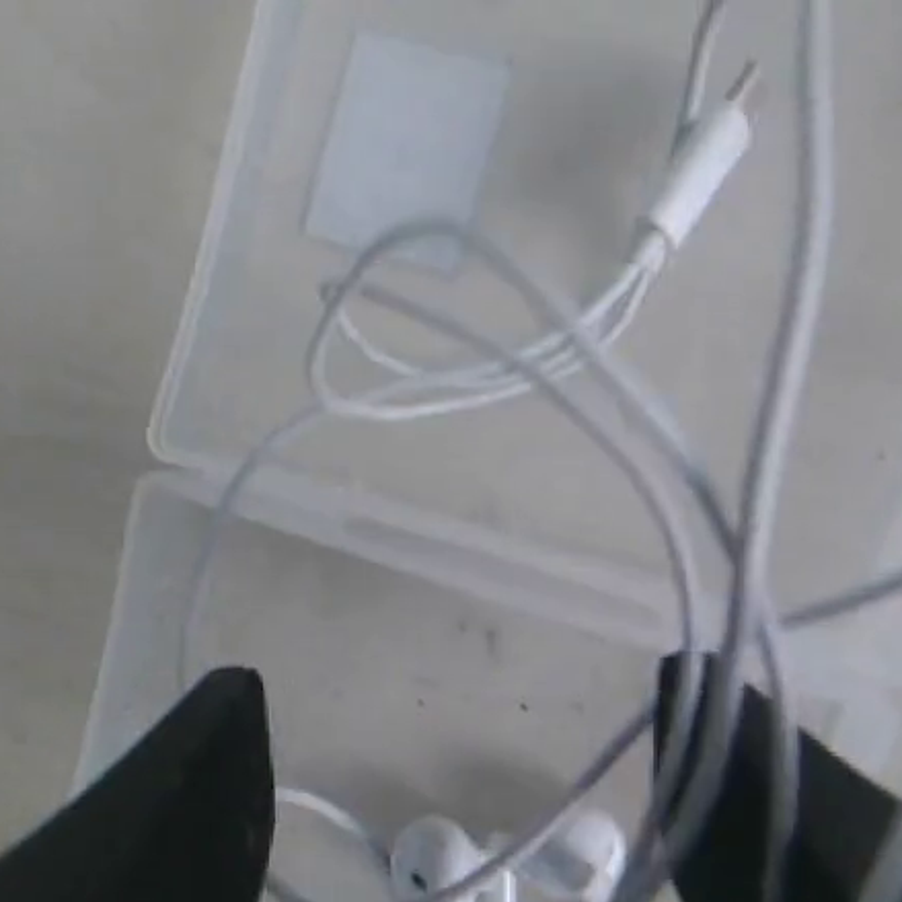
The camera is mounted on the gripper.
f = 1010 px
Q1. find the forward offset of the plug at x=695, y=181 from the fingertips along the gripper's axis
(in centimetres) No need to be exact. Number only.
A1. 5

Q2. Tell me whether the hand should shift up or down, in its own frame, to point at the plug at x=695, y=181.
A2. up

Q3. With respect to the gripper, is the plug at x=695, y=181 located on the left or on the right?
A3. right

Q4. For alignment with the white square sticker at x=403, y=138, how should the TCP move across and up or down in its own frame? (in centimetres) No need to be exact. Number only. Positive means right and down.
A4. (-1, -6)

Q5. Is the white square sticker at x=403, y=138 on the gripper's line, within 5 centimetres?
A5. No.

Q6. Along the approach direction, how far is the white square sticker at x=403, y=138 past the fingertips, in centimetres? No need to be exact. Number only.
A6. 6

